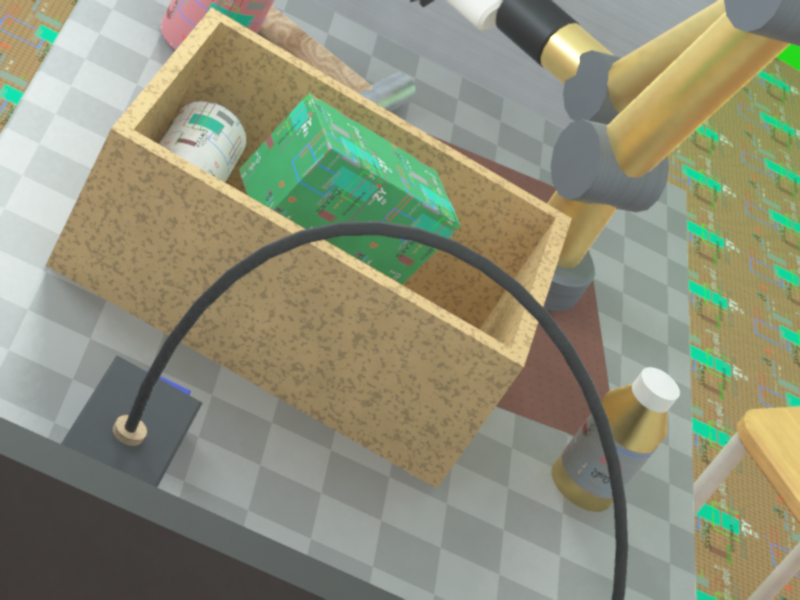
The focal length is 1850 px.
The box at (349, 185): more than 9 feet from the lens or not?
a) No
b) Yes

a)

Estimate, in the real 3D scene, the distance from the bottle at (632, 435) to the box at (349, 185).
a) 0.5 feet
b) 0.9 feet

b)

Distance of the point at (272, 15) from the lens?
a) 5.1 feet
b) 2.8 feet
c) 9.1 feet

a)

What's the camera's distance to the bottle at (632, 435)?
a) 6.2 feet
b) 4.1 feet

b)

